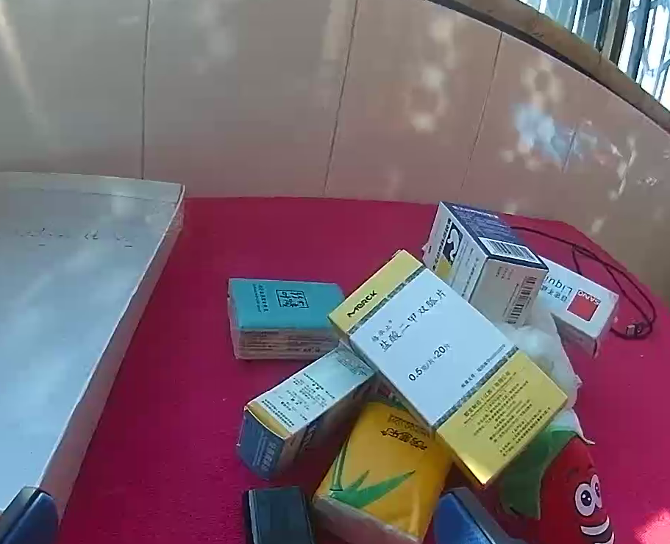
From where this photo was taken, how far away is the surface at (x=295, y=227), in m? That's 0.430 metres.
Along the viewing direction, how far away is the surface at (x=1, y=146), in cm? Close to 33.5 centimetres.
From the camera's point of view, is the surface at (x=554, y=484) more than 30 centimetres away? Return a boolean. false
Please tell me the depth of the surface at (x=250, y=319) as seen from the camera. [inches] 9.9 inches or so.
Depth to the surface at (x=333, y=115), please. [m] The camera is 0.466 metres from the surface at (x=333, y=115).
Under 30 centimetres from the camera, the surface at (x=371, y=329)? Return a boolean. true
